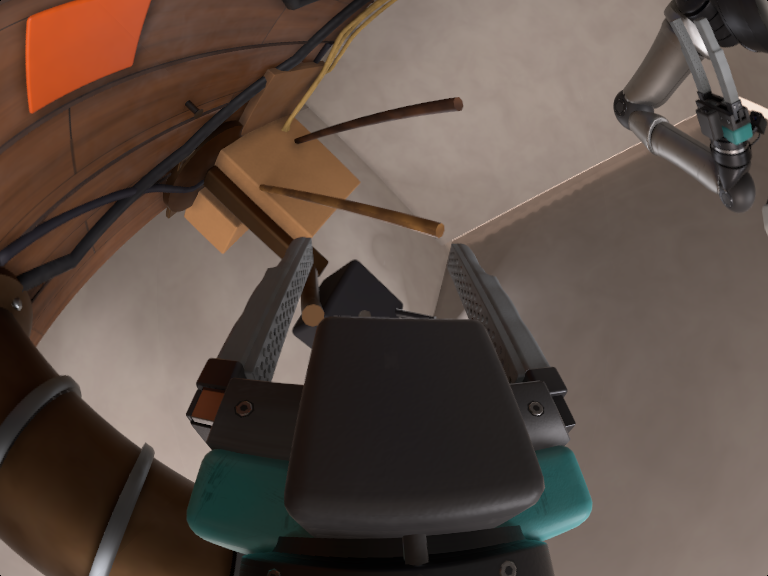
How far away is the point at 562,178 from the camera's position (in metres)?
2.316

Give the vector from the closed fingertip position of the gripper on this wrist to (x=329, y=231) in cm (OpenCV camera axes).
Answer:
(-43.3, -42.9, 207.9)

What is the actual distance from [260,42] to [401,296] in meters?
2.318

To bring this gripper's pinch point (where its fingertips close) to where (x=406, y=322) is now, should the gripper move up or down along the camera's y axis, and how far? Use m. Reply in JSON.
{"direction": "down", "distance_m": 0.027}

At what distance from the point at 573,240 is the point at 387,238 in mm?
1684

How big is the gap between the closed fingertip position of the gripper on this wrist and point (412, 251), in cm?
280.7

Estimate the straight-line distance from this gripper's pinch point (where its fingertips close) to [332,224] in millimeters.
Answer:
2224

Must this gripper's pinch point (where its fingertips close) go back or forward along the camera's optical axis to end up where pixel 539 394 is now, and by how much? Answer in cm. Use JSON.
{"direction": "back", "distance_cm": 10.5}

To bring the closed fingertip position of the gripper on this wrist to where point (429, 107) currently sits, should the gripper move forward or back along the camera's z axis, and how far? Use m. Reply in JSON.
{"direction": "forward", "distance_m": 0.161}

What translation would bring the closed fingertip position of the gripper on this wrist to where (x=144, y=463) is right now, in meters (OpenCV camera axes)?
(-0.270, 0.220, 0.036)

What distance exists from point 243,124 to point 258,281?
1.272 meters

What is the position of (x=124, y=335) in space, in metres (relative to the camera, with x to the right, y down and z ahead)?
(-1.304, 0.239, 1.025)

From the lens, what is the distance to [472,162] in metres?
2.565

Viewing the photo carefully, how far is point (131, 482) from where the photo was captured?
16.5 centimetres

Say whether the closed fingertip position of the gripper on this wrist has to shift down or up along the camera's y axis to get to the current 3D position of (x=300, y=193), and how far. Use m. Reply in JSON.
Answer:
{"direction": "up", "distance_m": 0.139}

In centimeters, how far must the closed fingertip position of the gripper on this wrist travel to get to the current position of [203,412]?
12.8

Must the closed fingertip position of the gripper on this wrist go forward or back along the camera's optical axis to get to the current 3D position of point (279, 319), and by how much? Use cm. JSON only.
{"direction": "back", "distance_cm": 6.4}

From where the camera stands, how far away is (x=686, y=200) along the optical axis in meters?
1.190

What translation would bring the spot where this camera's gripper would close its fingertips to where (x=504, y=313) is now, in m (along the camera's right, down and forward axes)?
(0.049, 0.031, -0.060)

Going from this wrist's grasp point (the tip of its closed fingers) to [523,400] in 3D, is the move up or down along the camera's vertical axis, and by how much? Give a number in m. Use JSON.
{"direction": "down", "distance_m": 0.048}
